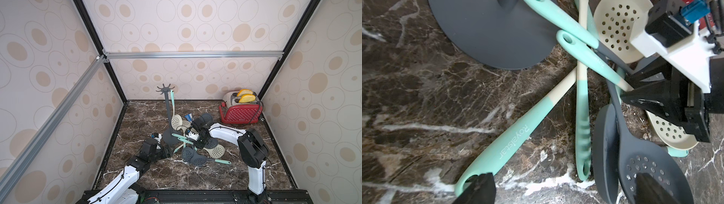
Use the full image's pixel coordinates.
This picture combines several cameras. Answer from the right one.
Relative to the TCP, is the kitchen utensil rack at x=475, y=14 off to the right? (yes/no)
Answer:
no
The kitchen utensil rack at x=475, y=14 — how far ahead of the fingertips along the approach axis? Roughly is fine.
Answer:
12 centimetres.
